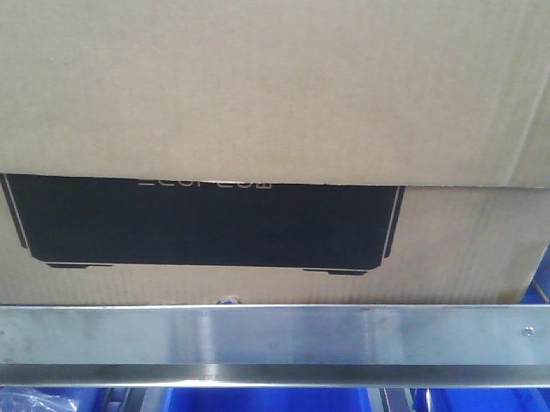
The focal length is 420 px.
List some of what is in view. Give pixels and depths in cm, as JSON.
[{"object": "large brown cardboard box", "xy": [244, 151], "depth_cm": 24.0}, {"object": "metal shelf front rail", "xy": [161, 342], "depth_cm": 33.7}]
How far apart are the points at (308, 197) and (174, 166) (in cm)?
8.7
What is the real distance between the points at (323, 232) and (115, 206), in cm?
13.8
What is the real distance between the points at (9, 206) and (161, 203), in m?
0.10
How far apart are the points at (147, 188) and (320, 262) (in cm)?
12.8
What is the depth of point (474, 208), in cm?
27.6
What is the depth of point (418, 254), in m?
0.30
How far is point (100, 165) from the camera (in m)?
0.24
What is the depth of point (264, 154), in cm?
24.2
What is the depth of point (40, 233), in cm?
28.4
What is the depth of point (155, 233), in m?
0.28
